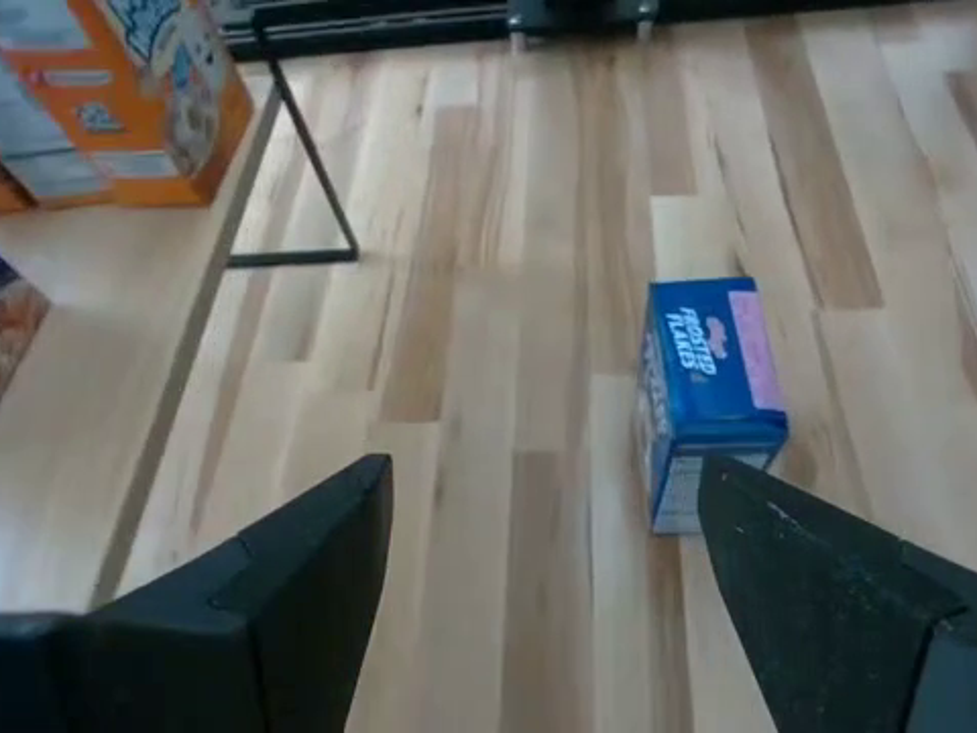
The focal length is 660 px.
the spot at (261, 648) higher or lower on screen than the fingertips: Lower.
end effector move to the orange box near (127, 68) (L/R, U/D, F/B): Left 148 millimetres, up 79 millimetres, forward 170 millimetres.
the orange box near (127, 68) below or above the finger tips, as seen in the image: Above.
